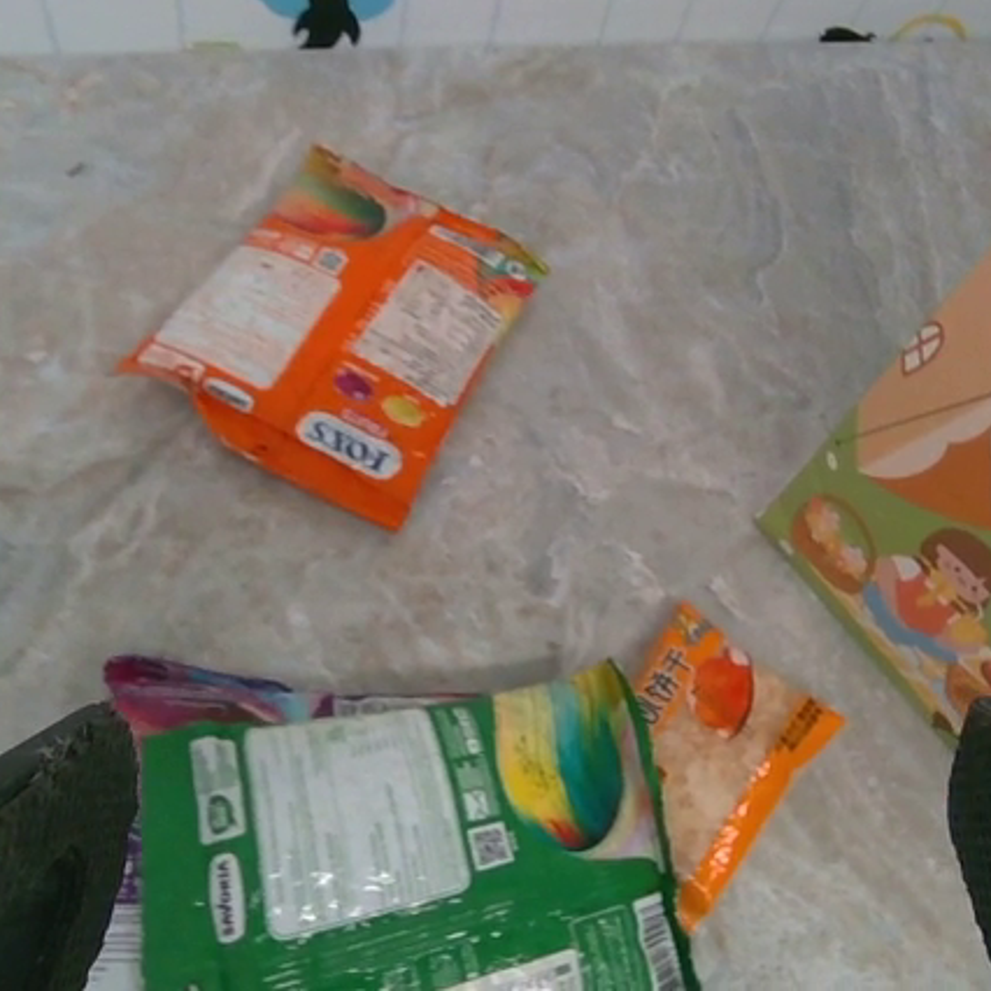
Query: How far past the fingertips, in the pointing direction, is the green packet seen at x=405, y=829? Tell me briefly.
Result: 11.4cm.
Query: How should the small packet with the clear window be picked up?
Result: Gently, by a sealed edge
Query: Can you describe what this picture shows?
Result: Several colourful snack packets, including orange, green and purple ones, lie on a marbled surface beside an illustrated box or card, with dark gripper fingers at the lower edges.
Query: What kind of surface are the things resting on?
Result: They are on a grey, marble-patterned surface.
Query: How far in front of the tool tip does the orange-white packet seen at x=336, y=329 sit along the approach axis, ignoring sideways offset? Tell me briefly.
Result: That'd be 30.0cm.
